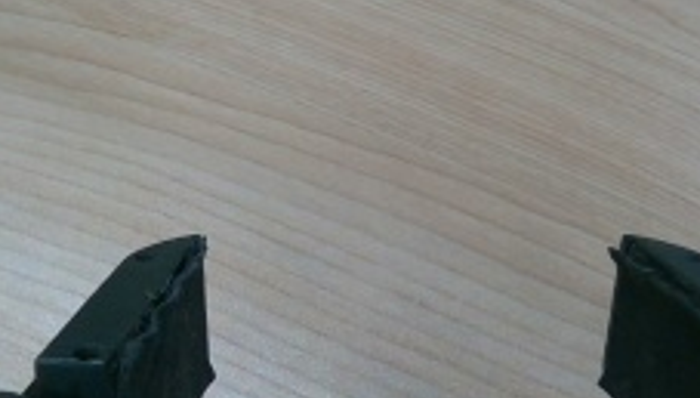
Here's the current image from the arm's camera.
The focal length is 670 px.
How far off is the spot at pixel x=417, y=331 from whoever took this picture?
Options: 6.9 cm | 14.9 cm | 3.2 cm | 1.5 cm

14.9 cm

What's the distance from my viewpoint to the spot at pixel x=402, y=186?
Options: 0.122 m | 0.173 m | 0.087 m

0.173 m

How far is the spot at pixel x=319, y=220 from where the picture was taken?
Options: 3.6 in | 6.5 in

6.5 in

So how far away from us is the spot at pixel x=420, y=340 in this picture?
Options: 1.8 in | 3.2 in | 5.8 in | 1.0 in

5.8 in

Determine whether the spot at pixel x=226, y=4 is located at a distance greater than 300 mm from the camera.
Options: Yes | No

No

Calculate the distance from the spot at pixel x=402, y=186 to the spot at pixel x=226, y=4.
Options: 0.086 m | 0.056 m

0.086 m

